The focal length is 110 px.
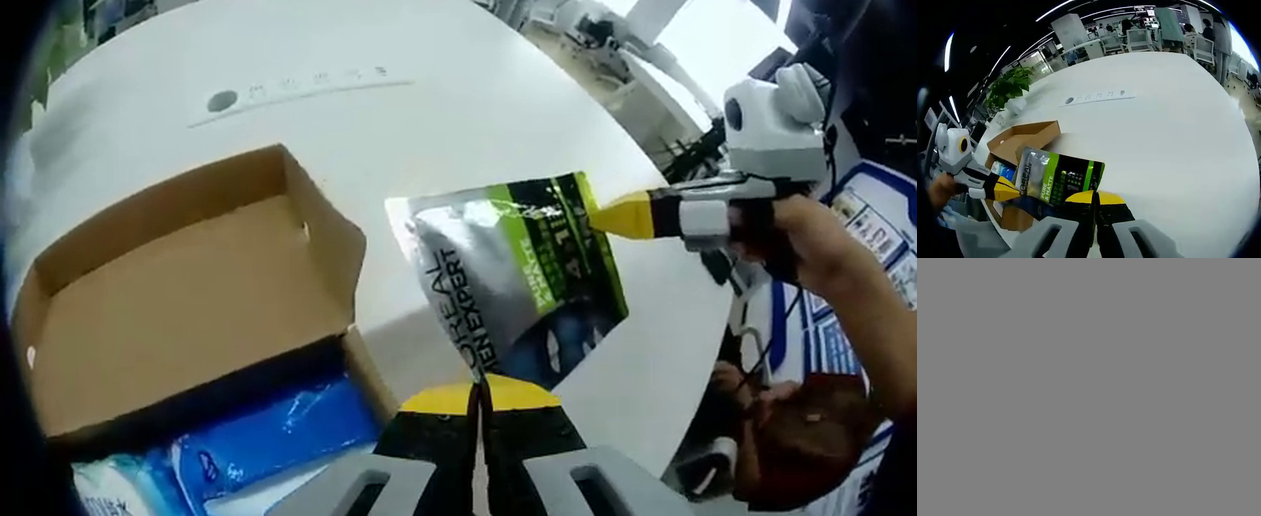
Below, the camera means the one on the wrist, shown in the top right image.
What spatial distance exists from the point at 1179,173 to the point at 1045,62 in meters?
6.434

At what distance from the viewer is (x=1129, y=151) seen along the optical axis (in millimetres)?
226

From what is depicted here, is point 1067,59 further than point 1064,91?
Yes

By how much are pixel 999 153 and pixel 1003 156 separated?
2.25 inches

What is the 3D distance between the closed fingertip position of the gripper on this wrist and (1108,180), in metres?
0.083

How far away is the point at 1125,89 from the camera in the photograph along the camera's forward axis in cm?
35.3

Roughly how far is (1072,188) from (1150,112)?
249 millimetres

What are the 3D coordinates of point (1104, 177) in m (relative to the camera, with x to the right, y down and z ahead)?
(0.019, 0.076, 0.212)

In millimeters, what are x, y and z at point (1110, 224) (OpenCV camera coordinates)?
(10, 53, 56)

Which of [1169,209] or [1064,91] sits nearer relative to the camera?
[1169,209]

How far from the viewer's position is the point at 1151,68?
0.404 metres

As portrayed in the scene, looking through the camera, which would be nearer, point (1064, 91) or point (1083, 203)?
point (1083, 203)

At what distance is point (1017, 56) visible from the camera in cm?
394.3

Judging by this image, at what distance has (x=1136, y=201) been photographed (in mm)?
165

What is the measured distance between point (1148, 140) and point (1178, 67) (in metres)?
0.475

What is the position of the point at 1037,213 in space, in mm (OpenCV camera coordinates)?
(-89, 118, 133)

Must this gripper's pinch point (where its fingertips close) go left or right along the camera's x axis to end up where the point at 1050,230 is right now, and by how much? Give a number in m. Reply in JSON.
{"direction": "left", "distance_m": 0.036}

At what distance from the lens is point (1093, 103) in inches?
14.44

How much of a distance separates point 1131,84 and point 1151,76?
0.103 m

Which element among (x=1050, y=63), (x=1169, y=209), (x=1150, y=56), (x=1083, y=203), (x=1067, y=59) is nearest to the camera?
(x=1083, y=203)

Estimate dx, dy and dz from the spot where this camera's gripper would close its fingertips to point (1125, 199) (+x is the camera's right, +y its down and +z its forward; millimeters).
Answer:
(42, 50, 47)

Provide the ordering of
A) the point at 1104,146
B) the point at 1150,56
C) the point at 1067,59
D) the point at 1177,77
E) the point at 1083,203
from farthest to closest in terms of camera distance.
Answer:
the point at 1067,59, the point at 1150,56, the point at 1177,77, the point at 1104,146, the point at 1083,203

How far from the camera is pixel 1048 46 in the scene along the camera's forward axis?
12.778 ft

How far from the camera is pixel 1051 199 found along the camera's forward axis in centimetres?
13.8

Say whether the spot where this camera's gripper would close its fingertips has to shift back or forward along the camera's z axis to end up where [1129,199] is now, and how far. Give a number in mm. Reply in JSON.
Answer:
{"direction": "forward", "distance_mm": 44}

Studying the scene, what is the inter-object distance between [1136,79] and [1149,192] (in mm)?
387

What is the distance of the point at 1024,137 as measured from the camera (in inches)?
14.31
